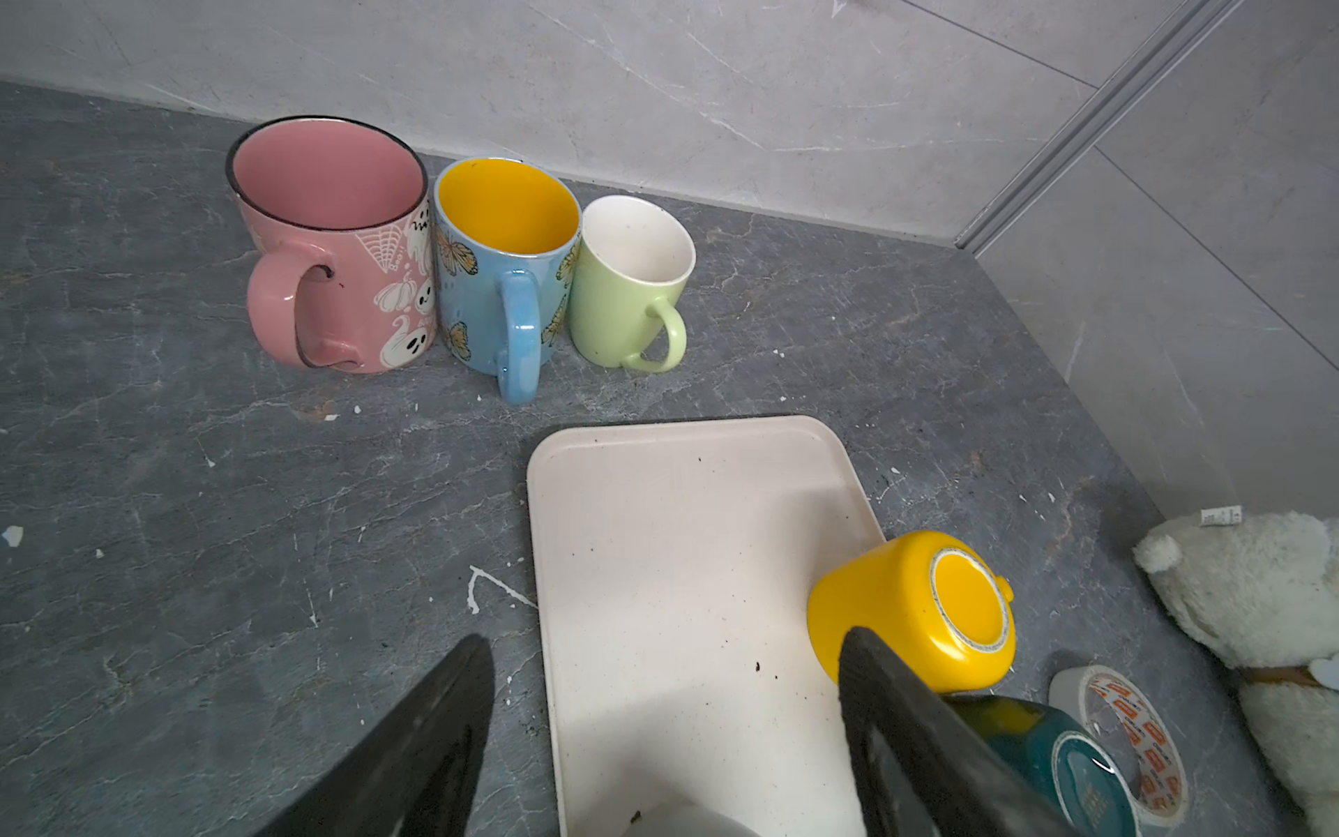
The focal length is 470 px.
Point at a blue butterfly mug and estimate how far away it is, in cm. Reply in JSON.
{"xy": [509, 213], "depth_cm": 31.9}
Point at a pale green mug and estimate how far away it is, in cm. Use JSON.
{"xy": [639, 254], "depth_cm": 36.7}
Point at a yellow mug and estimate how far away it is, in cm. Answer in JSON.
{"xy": [923, 591], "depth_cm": 25.5}
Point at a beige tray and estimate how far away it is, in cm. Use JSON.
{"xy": [690, 524], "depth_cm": 33.5}
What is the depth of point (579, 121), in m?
0.491
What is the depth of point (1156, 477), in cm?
60.4
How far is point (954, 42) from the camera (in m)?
0.523
